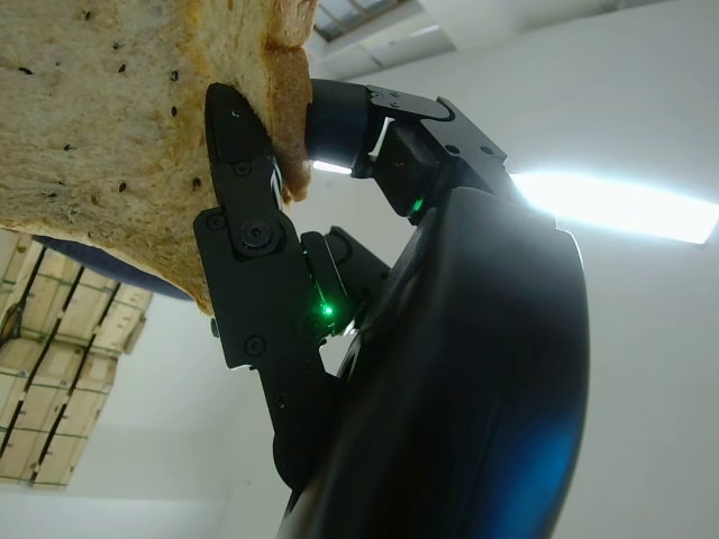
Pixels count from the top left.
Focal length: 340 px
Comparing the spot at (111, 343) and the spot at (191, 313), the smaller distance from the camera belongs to the spot at (111, 343).
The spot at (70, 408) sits 2.83 meters from the camera.
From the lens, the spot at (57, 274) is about 2.88 meters away.
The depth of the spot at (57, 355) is 2.90 meters.
